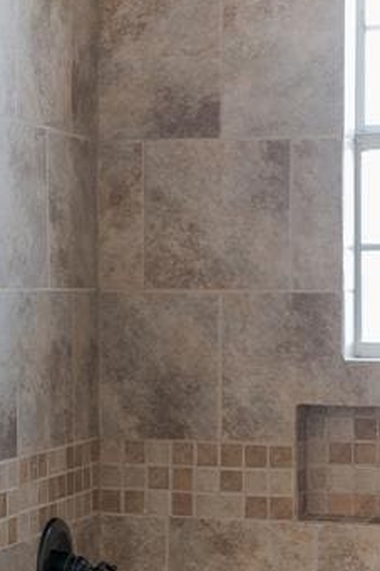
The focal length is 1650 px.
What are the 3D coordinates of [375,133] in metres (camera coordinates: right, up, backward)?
(0.40, 0.33, -3.61)

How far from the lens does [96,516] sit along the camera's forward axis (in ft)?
11.7

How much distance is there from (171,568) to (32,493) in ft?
1.61

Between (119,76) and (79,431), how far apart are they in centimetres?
77

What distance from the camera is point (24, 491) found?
3120mm

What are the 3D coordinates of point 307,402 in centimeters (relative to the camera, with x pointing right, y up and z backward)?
(24, -25, -345)

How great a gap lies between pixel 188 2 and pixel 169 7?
0.14ft

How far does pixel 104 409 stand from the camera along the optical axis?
11.7 feet

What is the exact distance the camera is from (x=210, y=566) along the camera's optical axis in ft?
11.5

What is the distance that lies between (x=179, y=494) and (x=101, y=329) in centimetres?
40

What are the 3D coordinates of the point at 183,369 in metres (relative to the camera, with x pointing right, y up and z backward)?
(-0.01, -0.18, -3.53)

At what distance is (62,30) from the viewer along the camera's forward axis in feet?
11.1

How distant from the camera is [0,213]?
3035 mm

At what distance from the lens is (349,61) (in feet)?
11.6

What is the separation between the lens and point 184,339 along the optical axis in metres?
3.52

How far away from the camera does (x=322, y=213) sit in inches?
136

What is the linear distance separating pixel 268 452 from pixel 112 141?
0.75 meters

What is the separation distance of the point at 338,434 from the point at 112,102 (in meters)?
0.86
